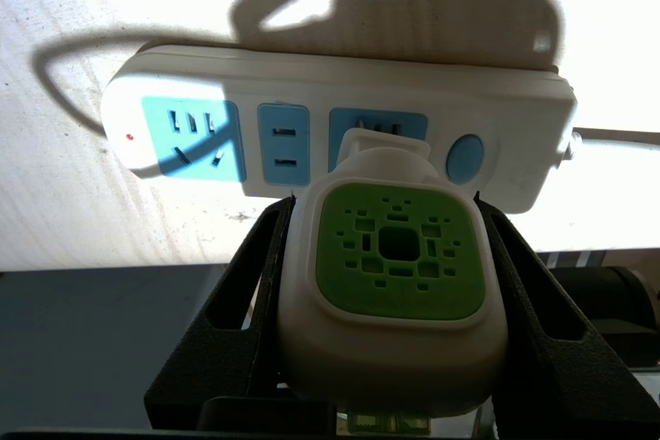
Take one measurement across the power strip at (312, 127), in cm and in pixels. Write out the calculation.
Physical size: about 17.6 cm
Edge pixels: (101, 112), (566, 146)
Size in the image = sqrt((566 - 101)^2 + (146 - 112)^2) = 466 px
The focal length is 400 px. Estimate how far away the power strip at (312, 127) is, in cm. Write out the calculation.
Distance = focal length * physical size / size in the image = 400 * 17.6 / 466 = 15.1 cm
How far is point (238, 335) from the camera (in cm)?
8.2
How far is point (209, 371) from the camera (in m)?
0.074
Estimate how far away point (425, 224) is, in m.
0.095
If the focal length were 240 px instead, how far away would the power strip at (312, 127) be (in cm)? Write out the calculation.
Distance = focal length * physical size / size in the image = 240 * 17.6 / 466 = 9.1 cm
